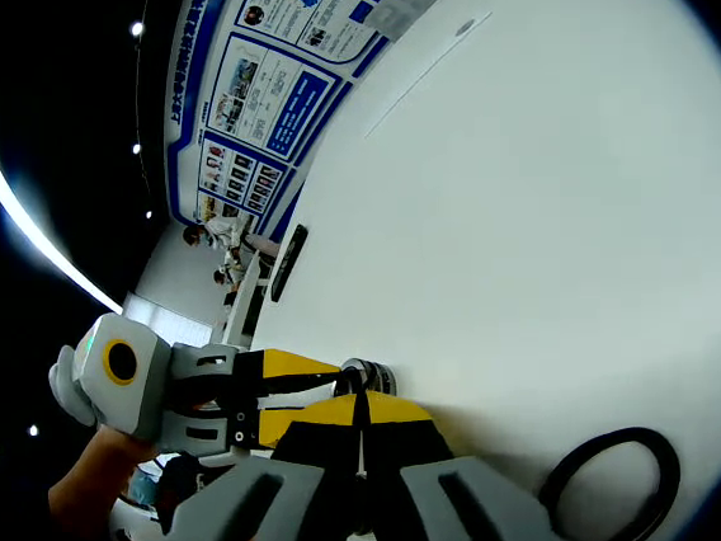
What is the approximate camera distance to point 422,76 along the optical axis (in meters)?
0.297

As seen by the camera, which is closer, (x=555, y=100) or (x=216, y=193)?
(x=555, y=100)

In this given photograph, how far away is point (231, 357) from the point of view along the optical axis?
0.155 metres

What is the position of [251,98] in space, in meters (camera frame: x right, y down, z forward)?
(-0.995, -1.569, 1.945)

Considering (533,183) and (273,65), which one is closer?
(533,183)

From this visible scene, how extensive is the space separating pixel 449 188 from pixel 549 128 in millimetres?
76

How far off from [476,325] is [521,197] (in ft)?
0.208

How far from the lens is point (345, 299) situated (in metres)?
0.237

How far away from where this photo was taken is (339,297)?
0.249 meters

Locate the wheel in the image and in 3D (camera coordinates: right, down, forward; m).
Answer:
(370, 375), at (0.005, 0.056, 0.135)

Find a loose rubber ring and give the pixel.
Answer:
(612, 488)

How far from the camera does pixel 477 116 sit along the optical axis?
0.516 ft

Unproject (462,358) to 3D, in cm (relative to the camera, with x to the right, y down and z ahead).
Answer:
(4.4, 3.9, 10.7)

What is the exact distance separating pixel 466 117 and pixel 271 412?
0.236 meters

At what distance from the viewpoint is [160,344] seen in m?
0.146

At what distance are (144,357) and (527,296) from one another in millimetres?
215

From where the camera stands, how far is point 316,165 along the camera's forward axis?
815 millimetres

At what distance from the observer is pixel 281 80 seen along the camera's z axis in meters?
1.792

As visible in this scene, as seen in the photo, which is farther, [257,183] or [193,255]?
[193,255]
